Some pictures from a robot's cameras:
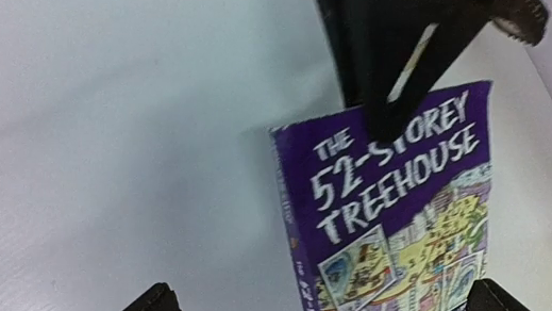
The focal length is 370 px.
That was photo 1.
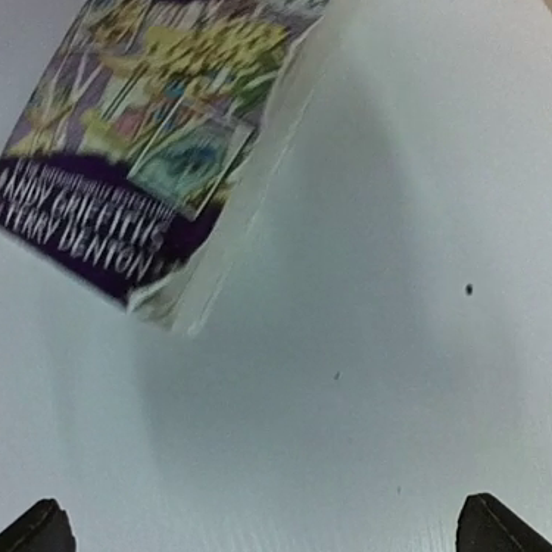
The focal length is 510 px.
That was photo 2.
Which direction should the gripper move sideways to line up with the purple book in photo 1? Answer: right
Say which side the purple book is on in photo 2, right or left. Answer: left
